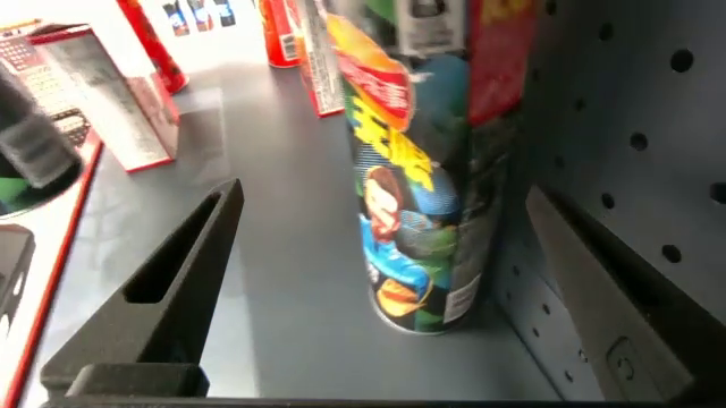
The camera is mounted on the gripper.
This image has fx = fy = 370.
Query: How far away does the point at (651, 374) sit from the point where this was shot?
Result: It's 7.0 centimeters away.
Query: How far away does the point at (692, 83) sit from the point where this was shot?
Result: It's 9.6 centimeters away.
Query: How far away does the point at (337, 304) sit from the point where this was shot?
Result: It's 25.0 centimeters away.
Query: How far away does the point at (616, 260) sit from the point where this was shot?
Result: It's 8.7 centimeters away.
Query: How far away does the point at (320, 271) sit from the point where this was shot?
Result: It's 26.9 centimeters away.
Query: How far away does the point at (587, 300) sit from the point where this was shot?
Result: It's 9.0 centimeters away.
